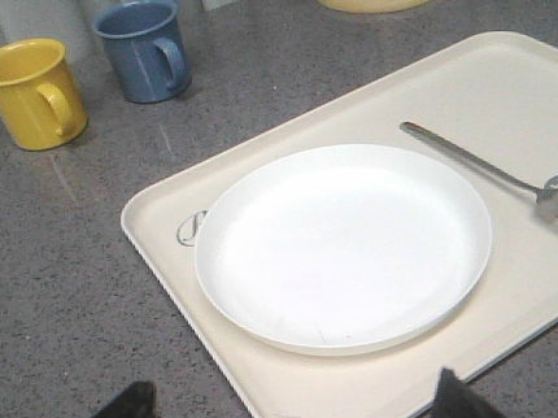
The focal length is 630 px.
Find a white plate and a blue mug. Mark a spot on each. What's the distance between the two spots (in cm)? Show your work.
White plate: at (340, 249), depth ≈ 40.8 cm
Blue mug: at (138, 31), depth ≈ 57.6 cm
Offset across the image ≈ 26.7 cm
Depth offset = 57.6 - 40.8 = 16.8 cm
Distance = sqrt(offset across the image^2 + depth offset^2) = sqrt(26.7^2 + 16.8^2) = 31.5 cm
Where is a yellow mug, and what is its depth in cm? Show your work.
Pixel: (25, 77)
Edge pixels: (12, 43), (47, 148)
Size in pixels = sqrt((47 - 12)^2 + (148 - 43)^2) = 111 px
True size ≈ 9.3 cm
Distance = focal length * true size / size in pixels = 630 * 9.3 / 111 = 52.8 cm
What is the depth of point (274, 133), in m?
0.50
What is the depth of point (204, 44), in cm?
65.1
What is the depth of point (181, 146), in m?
0.53
